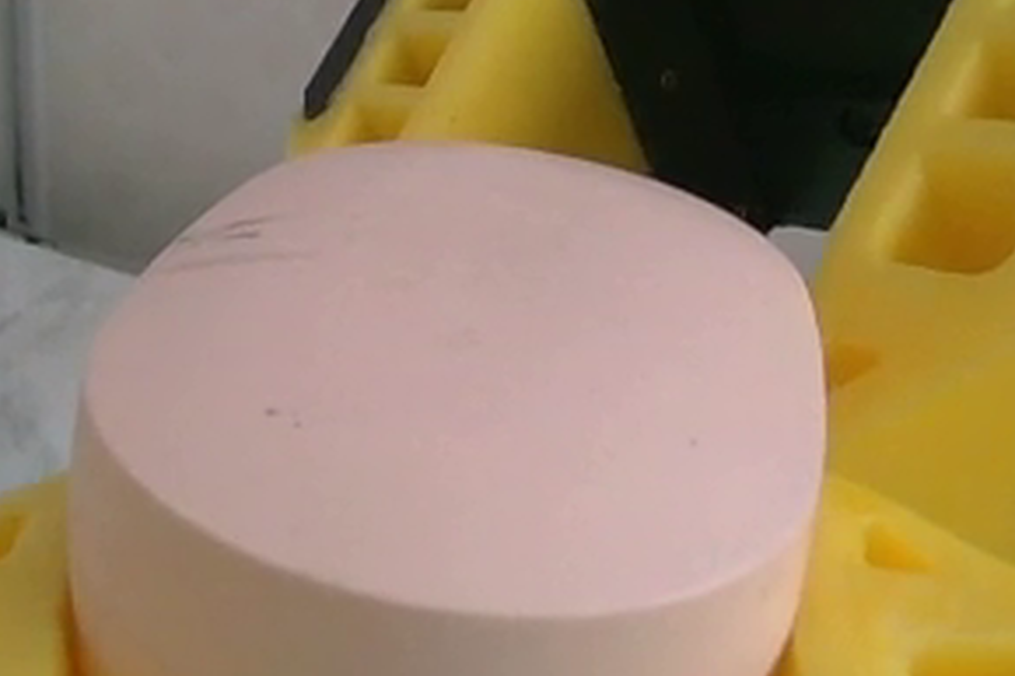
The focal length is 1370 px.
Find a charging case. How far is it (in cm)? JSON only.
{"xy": [453, 516], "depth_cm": 5.9}
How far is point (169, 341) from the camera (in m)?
0.070
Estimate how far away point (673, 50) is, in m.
0.178
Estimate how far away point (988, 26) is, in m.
0.110
